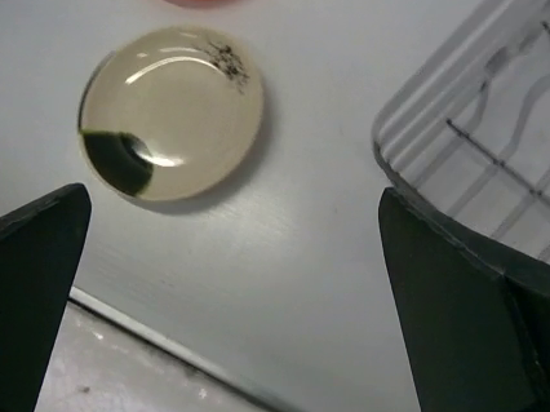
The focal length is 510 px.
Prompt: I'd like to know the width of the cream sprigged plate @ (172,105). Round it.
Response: 15 cm

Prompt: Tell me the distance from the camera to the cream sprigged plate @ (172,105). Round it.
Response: 42 cm

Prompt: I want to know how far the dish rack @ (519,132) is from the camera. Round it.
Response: 38 cm

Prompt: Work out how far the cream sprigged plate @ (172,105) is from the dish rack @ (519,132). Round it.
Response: 27 cm

